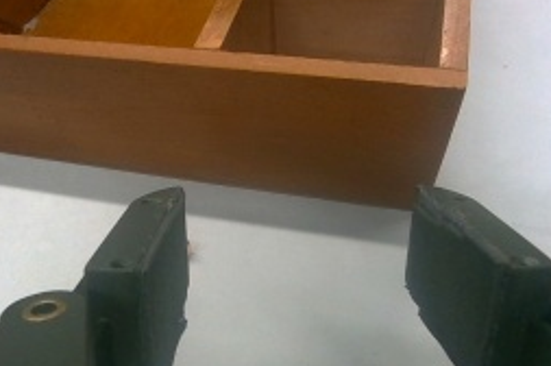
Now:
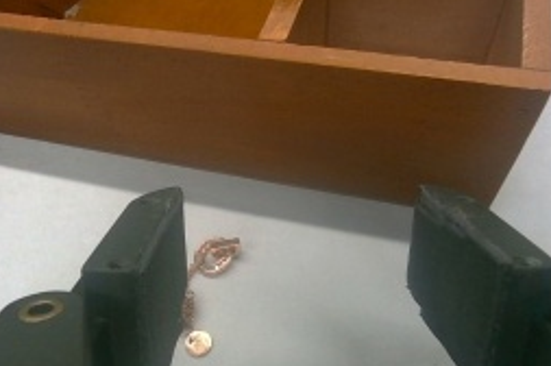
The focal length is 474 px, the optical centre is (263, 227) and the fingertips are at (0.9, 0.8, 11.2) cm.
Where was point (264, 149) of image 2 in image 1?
[211, 153]
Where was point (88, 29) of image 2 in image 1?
[33, 43]
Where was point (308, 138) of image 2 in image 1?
[250, 141]
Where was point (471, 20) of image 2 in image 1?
[406, 24]
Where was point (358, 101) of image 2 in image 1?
[291, 104]
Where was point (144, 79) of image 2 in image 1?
[90, 90]
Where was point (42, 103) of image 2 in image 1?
out of view
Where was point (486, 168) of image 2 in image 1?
[418, 164]
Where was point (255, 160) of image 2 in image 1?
[204, 164]
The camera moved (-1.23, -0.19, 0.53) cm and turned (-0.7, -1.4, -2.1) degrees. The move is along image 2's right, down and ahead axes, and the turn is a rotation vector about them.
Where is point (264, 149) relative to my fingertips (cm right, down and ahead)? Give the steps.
Match in image 1: (211, 153)
Lens distortion: small
Without the rotation = (211, 153) rotated by (0.7, 1.4, 2.1) degrees = (225, 146)
Parallax in x = 225 - 264 = -39 px
Pixels from centre = 225 - 263 = -38 px
Depth = (focal length * move right - pixels from centre * move ahead) / parallax = (474 * (-1.23) - (-38) * 0.53) / (-39) = (-583.02 - (-20.14)) / (-39) = -562.88 / (-39) = 14.4 cm
Right of the camera = (x - centre x) * depth / focal length = (264 - 263) * 14.4 / 474 = 0.0 cm
Down from the camera = (y - centre y) * depth / focal length = (149 - 227) * 14.4 / 474 = -2.4 cm
From the fingertips = (right, down, depth) - fingertips = (0.0, -2.4, 14.4) - (0.9, 0.8, 11.2) = (-0.9, -3.2, 3.2) cm
Would closing now pinch that exact spot? no
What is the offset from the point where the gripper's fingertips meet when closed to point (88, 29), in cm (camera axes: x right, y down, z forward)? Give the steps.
Match in image 1: (33, 43)
Lens distortion: small
Without the rotation = (33, 43) rotated by (0.7, 1.4, 2.1) degrees = (53, 30)
Parallax in x = 53 - 88 = -35 px
Pixels from centre = 53 - 263 = -210 px
Depth = (focal length * move right - pixels from centre * move ahead) / parallax = (474 * (-1.23) - (-210) * 0.53) / (-35) = (-583.02 - (-111.3)) / (-35) = -471.72 / (-35) = 13.5 cm
Right of the camera = (x - centre x) * depth / focal length = (88 - 263) * 13.5 / 474 = -5.0 cm
Down from the camera = (y - centre y) * depth / focal length = (29 - 227) * 13.5 / 474 = -5.6 cm
From the fingertips = (right, down, depth) - fingertips = (-5.0, -5.6, 13.5) - (0.9, 0.8, 11.2) = (-5.9, -6.4, 2.3) cm
Would closing now pinch that exact spot? no
